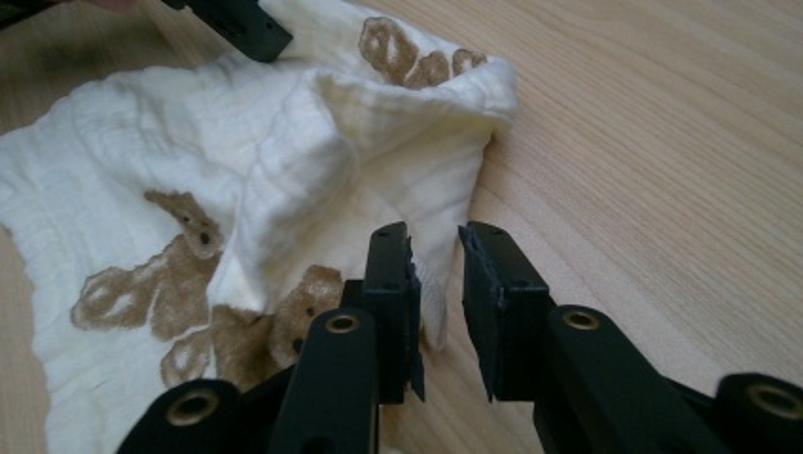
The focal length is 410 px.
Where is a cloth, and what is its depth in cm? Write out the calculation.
Pixel: (205, 182)
Opposite edges: (28, 277), (508, 122)
Span in pixels = √((508 − 28)² + (277 − 122)²) = 504 px
Real span ≈ 20.1 cm
Distance from the camera = focal length × real span ÷ span in pixels = 410 × 20.1 ÷ 504 = 16.4 cm
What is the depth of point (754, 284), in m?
0.127
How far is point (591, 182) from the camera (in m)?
0.152
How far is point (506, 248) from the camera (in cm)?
8.6
